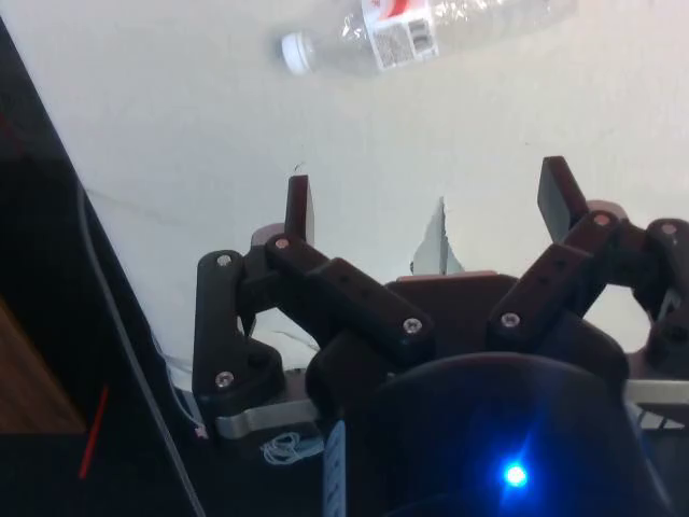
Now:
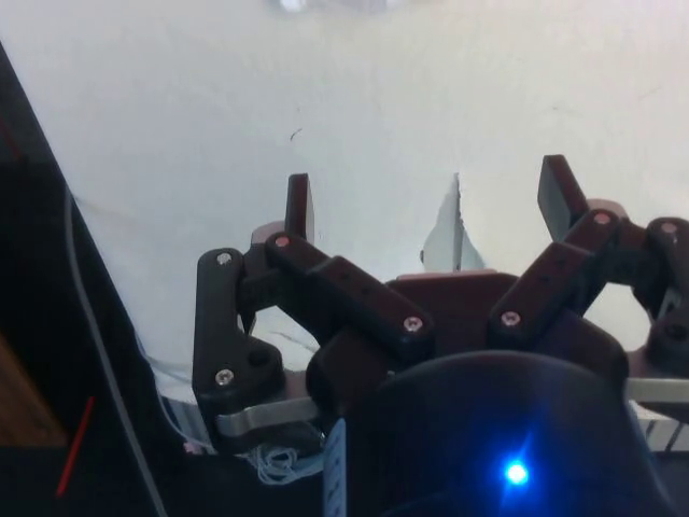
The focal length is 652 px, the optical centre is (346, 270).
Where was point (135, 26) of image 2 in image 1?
[157, 78]
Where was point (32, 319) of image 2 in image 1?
[47, 313]
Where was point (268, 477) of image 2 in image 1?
[273, 458]
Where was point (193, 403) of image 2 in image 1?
hidden
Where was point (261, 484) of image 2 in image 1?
[266, 464]
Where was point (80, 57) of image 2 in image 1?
[107, 103]
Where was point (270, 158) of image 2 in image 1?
[276, 186]
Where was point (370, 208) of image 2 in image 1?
[365, 226]
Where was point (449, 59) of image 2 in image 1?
[434, 104]
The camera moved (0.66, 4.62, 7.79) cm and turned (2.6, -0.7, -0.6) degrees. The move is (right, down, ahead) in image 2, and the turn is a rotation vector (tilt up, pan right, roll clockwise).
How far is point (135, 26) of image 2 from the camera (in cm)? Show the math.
Same point in image 1: (157, 78)
Lens distortion: small
Without the rotation = (157, 78) rotated by (-2.6, 0.7, 0.6) degrees = (170, 108)
Parallax in y = 108 - 26 = 82 px
Pixels from centre = 108 - 270 = -162 px
Depth = (focal length * move down - pixels from centre * move ahead) / parallax = (652 * 4.62 - (-162) * 7.79) / 82 = (3012.24 - (-1261.98)) / 82 = 4274.22 / 82 = 52.1 cm
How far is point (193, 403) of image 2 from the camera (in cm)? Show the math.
Same point in image 1: hidden, so can't triangulate
Estimated depth: about 89.2 cm
